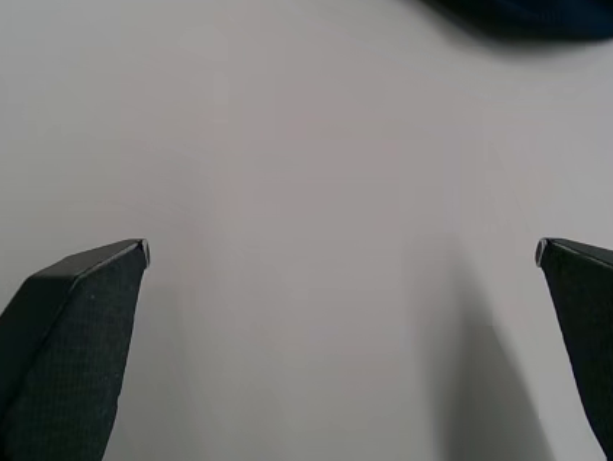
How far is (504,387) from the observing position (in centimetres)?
11.3

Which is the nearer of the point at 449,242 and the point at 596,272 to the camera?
the point at 596,272

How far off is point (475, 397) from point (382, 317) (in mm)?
23

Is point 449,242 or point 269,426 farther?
point 449,242

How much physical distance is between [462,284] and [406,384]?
2.8 cm

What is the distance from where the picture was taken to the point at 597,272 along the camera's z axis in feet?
0.275

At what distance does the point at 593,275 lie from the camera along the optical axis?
8.5 centimetres

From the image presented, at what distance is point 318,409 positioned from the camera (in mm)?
105

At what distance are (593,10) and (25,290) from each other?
0.217 metres

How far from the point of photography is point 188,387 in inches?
3.94

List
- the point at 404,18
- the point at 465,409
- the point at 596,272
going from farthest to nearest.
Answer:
1. the point at 404,18
2. the point at 465,409
3. the point at 596,272

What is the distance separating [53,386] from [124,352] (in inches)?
0.99

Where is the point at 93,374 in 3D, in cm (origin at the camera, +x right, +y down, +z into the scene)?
(-2.8, 1.9, 7.7)

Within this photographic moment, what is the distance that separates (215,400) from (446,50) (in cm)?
13.9

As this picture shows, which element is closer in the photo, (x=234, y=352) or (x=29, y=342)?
(x=29, y=342)

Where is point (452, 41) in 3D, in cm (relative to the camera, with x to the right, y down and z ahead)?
(4.9, -6.3, 19.1)

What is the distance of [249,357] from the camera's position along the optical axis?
4.20 inches

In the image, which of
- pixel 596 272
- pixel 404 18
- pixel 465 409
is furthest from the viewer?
pixel 404 18

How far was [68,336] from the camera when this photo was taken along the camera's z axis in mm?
69

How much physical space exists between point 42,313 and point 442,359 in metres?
0.077

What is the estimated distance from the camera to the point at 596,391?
0.282 feet

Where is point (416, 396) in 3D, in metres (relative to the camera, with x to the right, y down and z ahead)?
(0.021, 0.031, 0.110)

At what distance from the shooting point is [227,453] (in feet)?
0.315
